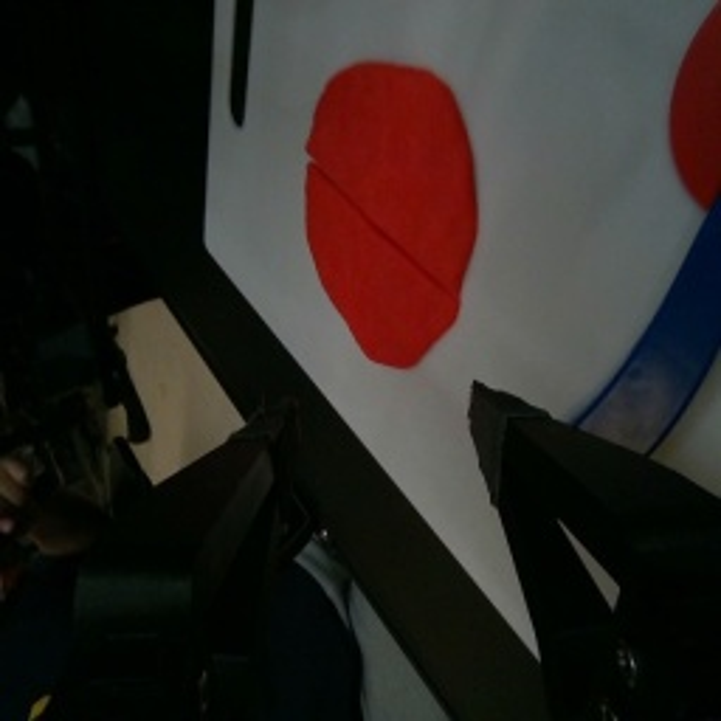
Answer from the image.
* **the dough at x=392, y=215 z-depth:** 252 millimetres
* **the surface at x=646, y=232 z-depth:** 166 millimetres
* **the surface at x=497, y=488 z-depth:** 125 millimetres
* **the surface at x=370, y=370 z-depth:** 290 millimetres
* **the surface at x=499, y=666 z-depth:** 275 millimetres
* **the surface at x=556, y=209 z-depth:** 186 millimetres
